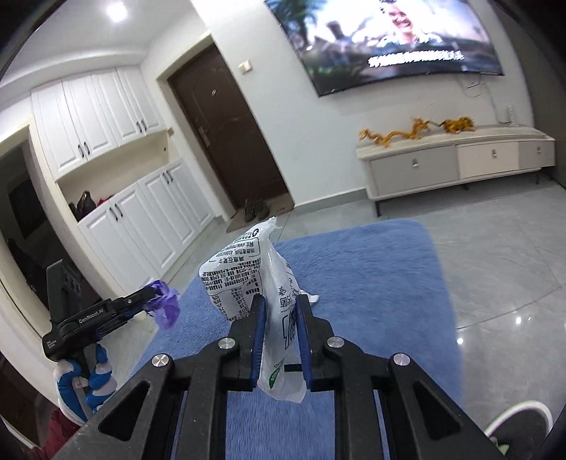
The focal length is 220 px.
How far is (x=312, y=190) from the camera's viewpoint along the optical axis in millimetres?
1622

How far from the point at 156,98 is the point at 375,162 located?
89.96 inches

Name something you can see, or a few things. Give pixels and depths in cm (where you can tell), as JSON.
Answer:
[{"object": "white printed plastic bag", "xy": [247, 268], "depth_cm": 12.7}, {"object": "shoe", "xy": [519, 428]}, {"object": "purple wrapper", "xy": [164, 306], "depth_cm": 25.3}, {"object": "dark door", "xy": [226, 130], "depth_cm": 204.8}]

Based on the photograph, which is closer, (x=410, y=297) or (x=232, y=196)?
(x=410, y=297)

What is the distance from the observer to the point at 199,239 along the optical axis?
2206mm

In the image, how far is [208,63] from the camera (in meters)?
1.598

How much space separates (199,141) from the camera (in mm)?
2165

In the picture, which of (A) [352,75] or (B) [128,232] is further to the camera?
(B) [128,232]

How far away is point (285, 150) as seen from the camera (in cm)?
147.6

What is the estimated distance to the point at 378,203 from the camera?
4.101 feet

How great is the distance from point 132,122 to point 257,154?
4.475ft

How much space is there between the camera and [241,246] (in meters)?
0.125

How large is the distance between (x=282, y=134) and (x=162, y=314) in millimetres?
1463

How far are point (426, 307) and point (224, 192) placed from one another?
2.472m

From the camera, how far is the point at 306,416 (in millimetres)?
184

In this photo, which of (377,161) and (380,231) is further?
(377,161)

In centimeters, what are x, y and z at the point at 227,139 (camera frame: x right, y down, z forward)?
(-55.7, -113.6, 210.8)

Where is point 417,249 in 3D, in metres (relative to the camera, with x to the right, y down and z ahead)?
(0.232, 0.007, 0.314)
